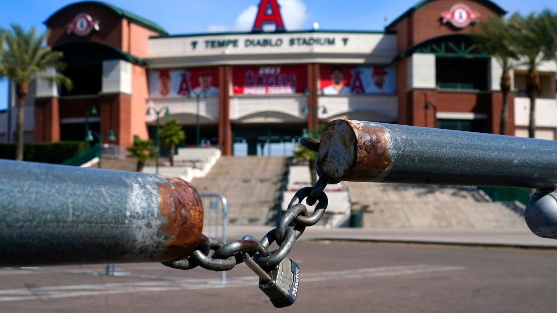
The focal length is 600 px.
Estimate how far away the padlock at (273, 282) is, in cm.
145.2
